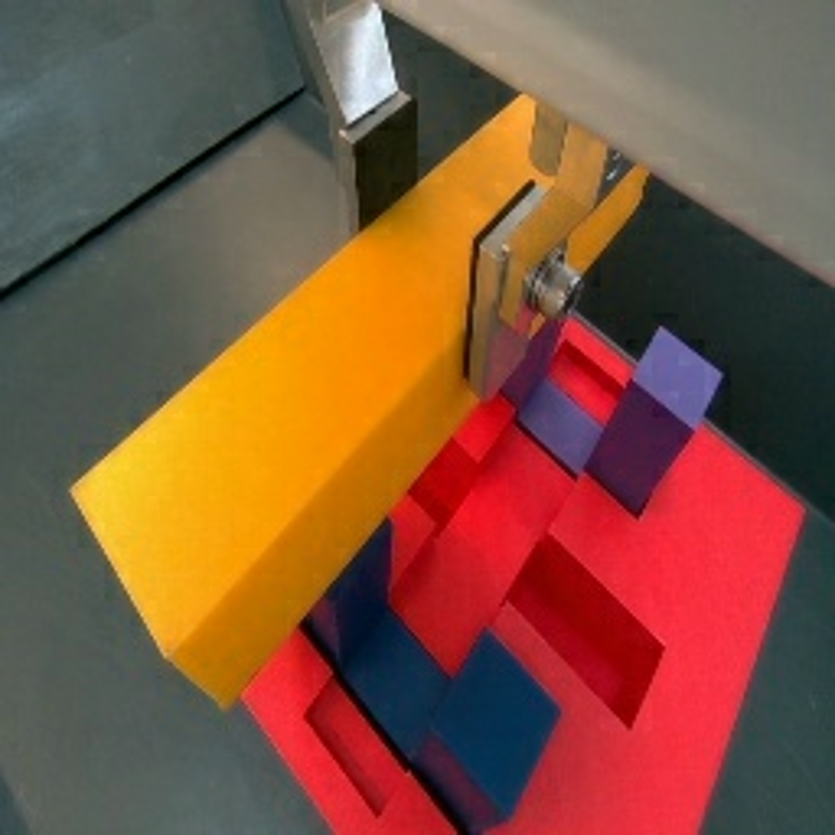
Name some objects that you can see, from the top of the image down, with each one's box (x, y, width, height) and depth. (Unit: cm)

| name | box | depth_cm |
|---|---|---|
| purple block | [502, 323, 59, 85] | 25.3 |
| red board with slots | [245, 323, 557, 512] | 22.3 |
| purple block | [587, 329, 134, 186] | 21.1 |
| blue block | [515, 378, 88, 98] | 27.9 |
| blue block | [307, 519, 84, 150] | 18.5 |
| blue block | [342, 610, 108, 150] | 21.7 |
| blue block | [418, 633, 143, 199] | 15.3 |

